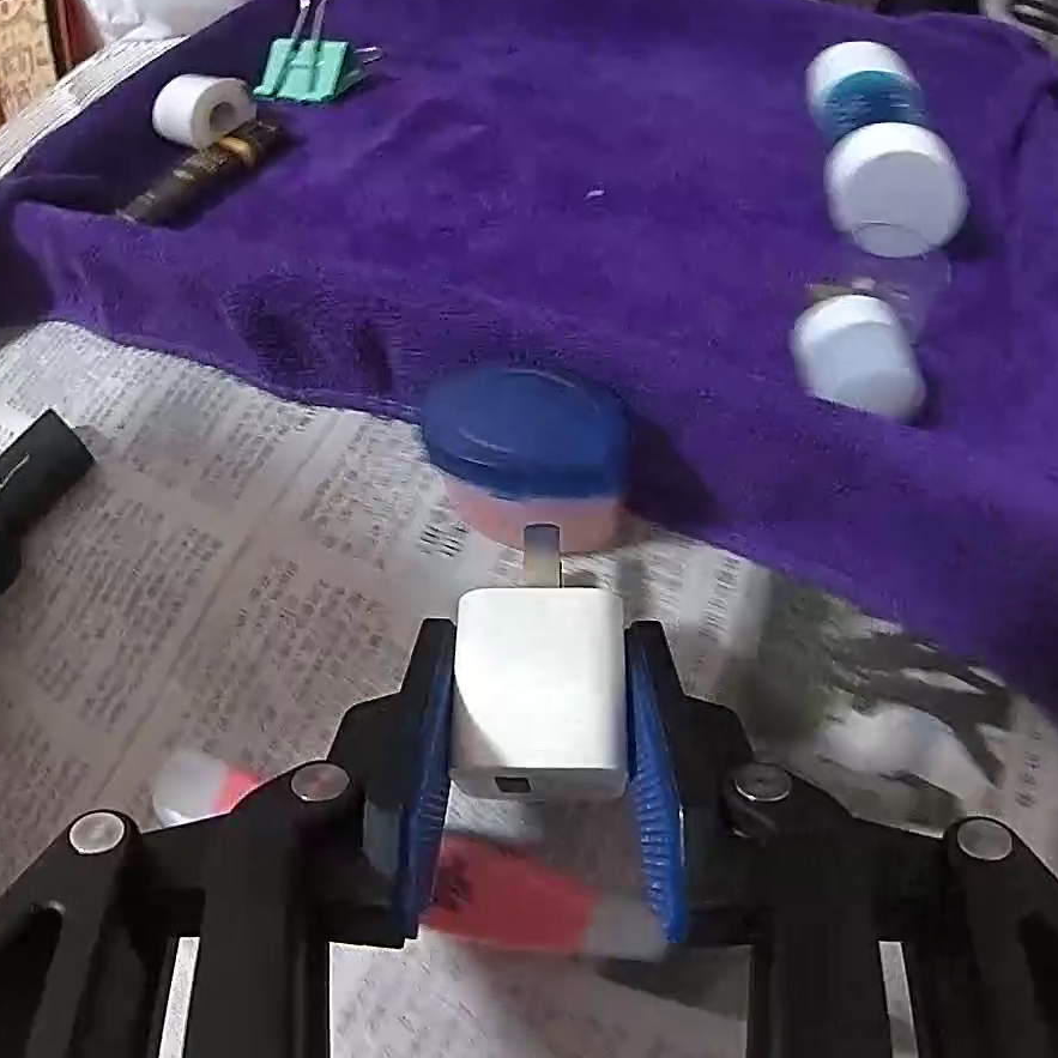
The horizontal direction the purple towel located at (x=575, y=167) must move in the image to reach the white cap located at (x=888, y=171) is right.
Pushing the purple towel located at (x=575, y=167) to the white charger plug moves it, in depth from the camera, closer
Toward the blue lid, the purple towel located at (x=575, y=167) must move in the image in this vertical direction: down.
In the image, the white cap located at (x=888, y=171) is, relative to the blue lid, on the right.
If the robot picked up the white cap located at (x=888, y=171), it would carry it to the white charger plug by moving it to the left in the frame.
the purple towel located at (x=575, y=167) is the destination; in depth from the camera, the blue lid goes farther
